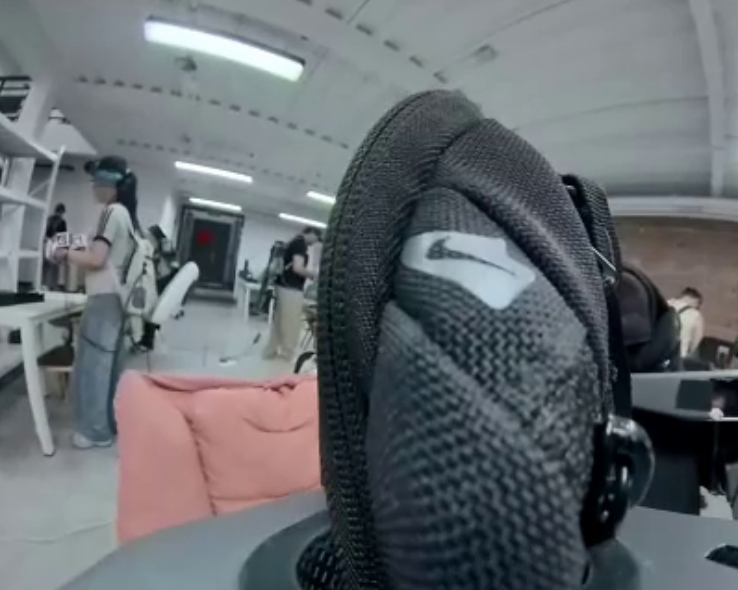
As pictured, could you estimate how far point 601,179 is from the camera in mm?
2563

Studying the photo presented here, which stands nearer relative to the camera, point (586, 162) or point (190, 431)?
point (190, 431)

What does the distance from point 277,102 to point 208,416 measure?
3480 millimetres

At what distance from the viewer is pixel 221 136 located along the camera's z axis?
12.686 feet

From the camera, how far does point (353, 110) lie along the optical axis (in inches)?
113.37

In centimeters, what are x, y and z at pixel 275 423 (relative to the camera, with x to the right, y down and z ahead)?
(-19.6, 25.0, 52.7)

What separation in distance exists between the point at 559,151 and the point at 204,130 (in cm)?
457.3

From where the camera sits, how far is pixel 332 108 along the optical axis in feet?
9.543

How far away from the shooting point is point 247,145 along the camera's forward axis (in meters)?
4.141

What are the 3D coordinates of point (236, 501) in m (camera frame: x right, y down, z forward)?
(-0.264, 0.366, 0.428)

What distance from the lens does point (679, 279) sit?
1845 millimetres

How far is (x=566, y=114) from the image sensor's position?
6.256 ft

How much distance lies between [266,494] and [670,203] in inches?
144.10

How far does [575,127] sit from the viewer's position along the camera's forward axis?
6.576 ft

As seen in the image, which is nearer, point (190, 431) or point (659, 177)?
point (190, 431)

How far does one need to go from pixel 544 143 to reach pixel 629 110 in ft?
3.233

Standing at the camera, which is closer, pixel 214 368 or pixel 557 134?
pixel 557 134
